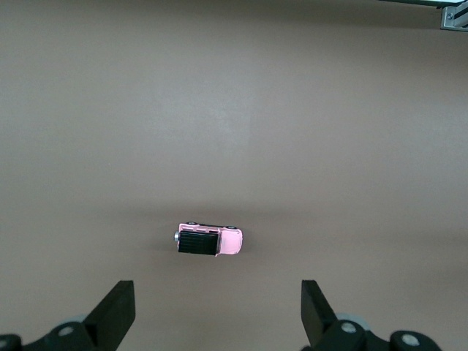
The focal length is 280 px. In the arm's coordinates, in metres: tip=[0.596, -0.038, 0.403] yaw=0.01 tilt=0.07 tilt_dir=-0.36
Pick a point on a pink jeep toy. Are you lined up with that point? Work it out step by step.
Pink jeep toy: at (210, 240)
Going straight down, the gripper lands at: (217, 186)
Gap right in the image ≈ -0.016 m
Gap up in the image ≈ -0.094 m
Image right, in the arm's axes = (cos(yaw), sin(yaw)) = (cos(0.01), sin(0.01)) = (1.000, 0.010)
Image up, in the arm's axes = (-sin(yaw), cos(yaw)) = (-0.010, 1.000)
Move = gap right × image right + gap up × image up = -0.016 × (1.000, 0.010) + (-0.094) × (-0.010, 1.000) = (-0.015, -0.094) m
Goal = tip + move = (0.596, -0.038) + (-0.015, -0.094) = (0.581, -0.132) m
Distance to move = √((-0.015)² + (-0.094)²) = 0.095 m
Lined up (within 0.02 m)? 0.095 ≥ 0.02, so no
